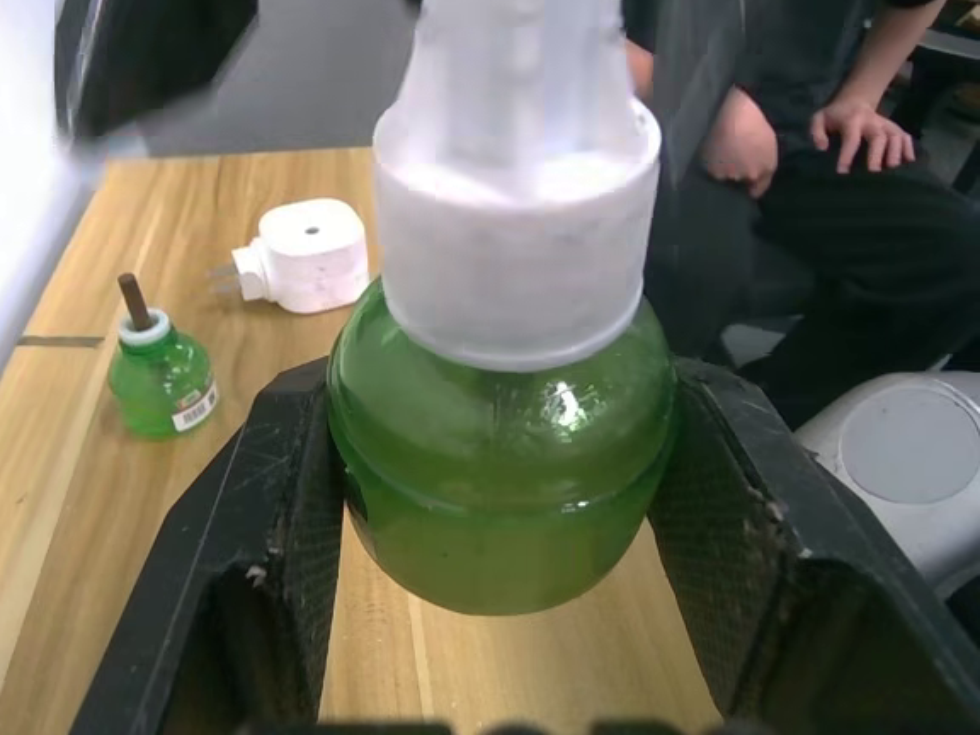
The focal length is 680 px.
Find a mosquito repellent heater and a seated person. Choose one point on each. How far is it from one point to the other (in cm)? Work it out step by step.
Mosquito repellent heater: pixel (308, 256), depth: about 36.0 cm
Seated person: pixel (817, 125), depth: about 92.8 cm
Offset in the image plane: about 64.2 cm
Depth offset = 92.8 - 36.0 = 56.8 cm
Total distance = sqrt(offset in the image plane^2 + depth offset^2) = sqrt(64.2^2 + 56.8^2) = 85.7 cm
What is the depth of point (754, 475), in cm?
6.4
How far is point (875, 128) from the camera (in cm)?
90.6
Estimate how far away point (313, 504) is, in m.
0.068
